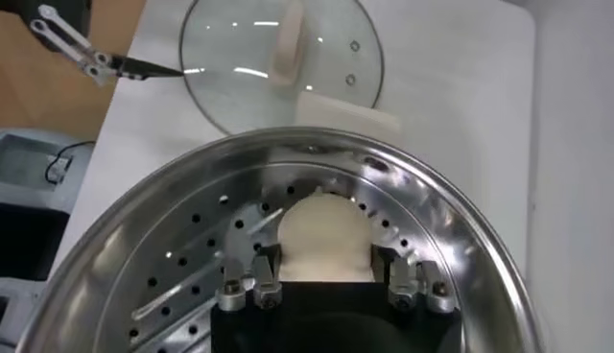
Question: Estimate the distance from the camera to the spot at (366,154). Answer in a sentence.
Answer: It's 21.9 centimetres away.

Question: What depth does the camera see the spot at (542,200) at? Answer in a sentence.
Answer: I'd say 44.8 centimetres.

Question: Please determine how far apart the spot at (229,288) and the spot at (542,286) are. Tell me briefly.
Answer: About 45.4 centimetres.

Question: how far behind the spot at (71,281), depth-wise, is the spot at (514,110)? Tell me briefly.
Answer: Roughly 31.3 centimetres farther from the camera.

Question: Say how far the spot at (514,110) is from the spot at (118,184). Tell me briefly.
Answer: About 56.9 centimetres, straight-line.

